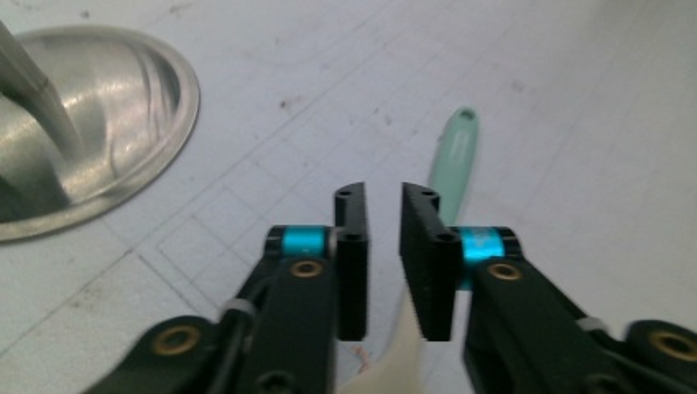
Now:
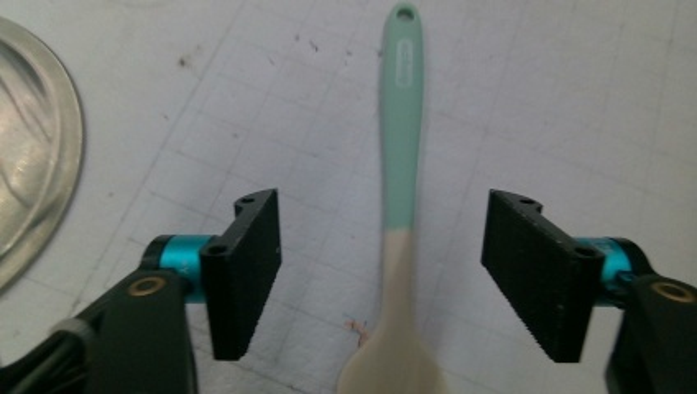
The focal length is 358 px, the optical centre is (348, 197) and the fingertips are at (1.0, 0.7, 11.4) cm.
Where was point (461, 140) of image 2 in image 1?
[496, 221]
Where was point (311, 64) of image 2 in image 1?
[382, 131]
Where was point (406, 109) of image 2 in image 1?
[453, 182]
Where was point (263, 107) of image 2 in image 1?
[335, 151]
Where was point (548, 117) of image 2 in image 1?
[580, 224]
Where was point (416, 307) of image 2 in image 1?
[423, 353]
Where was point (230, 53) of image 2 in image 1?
[322, 107]
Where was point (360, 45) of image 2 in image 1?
[425, 128]
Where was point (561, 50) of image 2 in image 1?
[598, 174]
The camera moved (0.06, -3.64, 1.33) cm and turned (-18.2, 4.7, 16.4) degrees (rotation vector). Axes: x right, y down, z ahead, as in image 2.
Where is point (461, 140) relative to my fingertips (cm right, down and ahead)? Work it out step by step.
Match in image 1: (496, 221)
Lens distortion: small
Without the rotation = (496, 221) rotated by (18.2, -4.7, -16.4) degrees = (453, 68)
Disparity in y = 68 - 140 = -72 px
Pixels from centre = 68 - 197 = -129 px
Depth = (focal length · move down - pixels from centre · move ahead) / disparity = (358 · (-3.64) - (-129) · 1.33) / (-72) = (-1303.12 - (-171.57)) / (-72) = -1131.55 / (-72) = 15.7 cm
Right of the camera = (x - centre x) · depth / focal length = (461 - 348) · 15.7 / 358 = 5.0 cm
Down from the camera = (y - centre y) · depth / focal length = (140 - 197) · 15.7 / 358 = -2.5 cm
Offset = (right, down, depth) - fingertips = (5.0, -2.5, 15.7) - (1.0, 0.7, 11.4) = (4.0, -3.2, 4.3) cm
Would the fingertips close on that exact spot? no
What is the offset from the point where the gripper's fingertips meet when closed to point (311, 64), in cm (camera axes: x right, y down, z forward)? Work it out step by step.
Match in image 1: (382, 131)
Lens distortion: small
Without the rotation = (382, 131) rotated by (18.2, -4.7, -16.4) degrees = (315, 0)
Disparity in y = 0 - 64 = -64 px
Pixels from centre = 0 - 197 = -197 px
Depth = (focal length · move down - pixels from centre · move ahead) / disparity = (358 · (-3.64) - (-197) · 1.33) / (-64) = (-1303.12 - (-262.01)) / (-64) = -1041.11 / (-64) = 16.3 cm
Right of the camera = (x - centre x) · depth / focal length = (311 - 348) · 16.3 / 358 = -1.7 cm
Down from the camera = (y - centre y) · depth / focal length = (64 - 197) · 16.3 / 358 = -6.1 cm
Offset = (right, down, depth) - fingertips = (-1.7, -6.1, 16.3) - (1.0, 0.7, 11.4) = (-2.7, -6.8, 4.9) cm
Would the fingertips close on that exact spot? no
